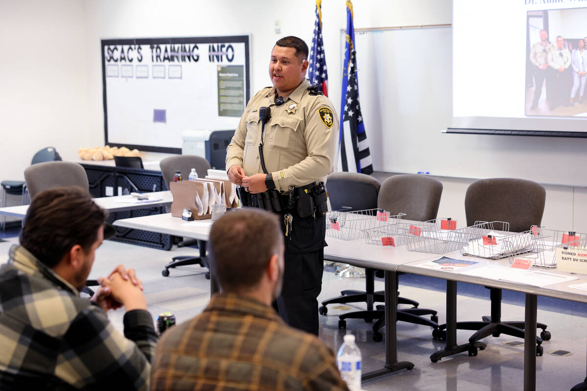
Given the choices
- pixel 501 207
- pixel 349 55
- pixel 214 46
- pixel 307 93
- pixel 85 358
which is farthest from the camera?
pixel 214 46

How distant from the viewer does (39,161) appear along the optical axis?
8000 millimetres

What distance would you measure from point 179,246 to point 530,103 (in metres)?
3.66

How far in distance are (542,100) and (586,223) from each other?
958 mm

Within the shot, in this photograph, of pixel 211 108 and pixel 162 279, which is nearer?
pixel 162 279

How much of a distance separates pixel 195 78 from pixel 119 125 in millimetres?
1419

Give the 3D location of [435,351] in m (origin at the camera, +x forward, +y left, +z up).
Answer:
(4.10, -0.84, -0.92)

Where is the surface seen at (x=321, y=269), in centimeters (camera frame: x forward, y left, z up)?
(344, -14, -37)

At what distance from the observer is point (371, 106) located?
623 cm

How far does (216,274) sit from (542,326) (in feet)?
10.9

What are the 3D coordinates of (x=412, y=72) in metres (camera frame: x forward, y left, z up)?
(5.91, -1.01, 1.04)

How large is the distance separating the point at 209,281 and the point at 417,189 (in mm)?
2060

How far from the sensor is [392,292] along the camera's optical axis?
3590 millimetres

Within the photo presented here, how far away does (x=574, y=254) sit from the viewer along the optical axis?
9.81 feet

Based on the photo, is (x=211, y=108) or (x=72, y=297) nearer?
(x=72, y=297)

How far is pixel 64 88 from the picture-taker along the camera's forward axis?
27.7 ft

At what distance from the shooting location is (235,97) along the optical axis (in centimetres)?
723

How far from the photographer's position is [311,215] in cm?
334

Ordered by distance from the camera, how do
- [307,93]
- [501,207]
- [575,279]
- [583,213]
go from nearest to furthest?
[575,279], [307,93], [501,207], [583,213]

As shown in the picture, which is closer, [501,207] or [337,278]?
[501,207]

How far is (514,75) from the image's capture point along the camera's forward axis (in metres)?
5.31

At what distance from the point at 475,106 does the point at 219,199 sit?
2.30 metres

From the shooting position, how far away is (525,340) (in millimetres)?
3096
